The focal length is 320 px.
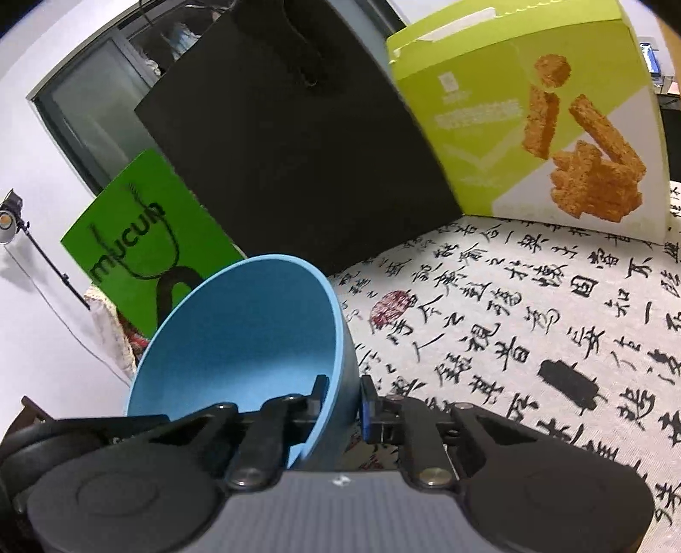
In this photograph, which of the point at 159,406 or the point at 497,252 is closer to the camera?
the point at 159,406

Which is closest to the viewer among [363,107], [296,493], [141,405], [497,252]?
[296,493]

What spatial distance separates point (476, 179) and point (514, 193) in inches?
1.57

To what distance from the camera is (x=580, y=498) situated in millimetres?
35

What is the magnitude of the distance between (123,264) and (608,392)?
18.80 inches

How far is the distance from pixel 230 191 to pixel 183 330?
214 millimetres

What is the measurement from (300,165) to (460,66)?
0.622ft

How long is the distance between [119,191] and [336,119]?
27.6cm

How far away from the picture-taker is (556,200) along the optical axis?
21.0 cm

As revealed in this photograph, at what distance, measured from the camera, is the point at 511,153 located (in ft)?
0.71

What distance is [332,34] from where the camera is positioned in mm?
235

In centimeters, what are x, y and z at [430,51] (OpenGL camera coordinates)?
(7.2, 18.7, -20.7)

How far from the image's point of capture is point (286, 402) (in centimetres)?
9.4

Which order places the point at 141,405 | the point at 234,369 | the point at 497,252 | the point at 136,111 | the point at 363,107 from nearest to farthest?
the point at 141,405
the point at 234,369
the point at 497,252
the point at 363,107
the point at 136,111

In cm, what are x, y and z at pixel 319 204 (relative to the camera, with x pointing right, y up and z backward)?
(-2.3, 7.9, -34.6)

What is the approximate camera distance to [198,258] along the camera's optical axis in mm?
381

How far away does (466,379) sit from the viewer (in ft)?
0.59

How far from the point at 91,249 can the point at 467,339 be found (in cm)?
42.7

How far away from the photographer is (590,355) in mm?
135

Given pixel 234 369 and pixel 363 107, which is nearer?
pixel 234 369

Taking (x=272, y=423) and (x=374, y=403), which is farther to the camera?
(x=374, y=403)

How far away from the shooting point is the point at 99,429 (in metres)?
0.08

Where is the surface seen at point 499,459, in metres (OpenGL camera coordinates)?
(0.034, -0.038, -0.054)
